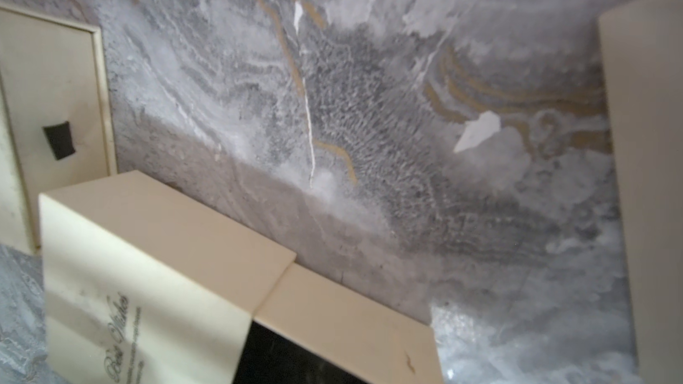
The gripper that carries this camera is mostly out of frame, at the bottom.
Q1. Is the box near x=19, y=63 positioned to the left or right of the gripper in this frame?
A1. left

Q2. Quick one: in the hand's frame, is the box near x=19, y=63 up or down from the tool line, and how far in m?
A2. 0.085m up

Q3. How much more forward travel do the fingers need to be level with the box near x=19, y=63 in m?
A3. about 0.038m

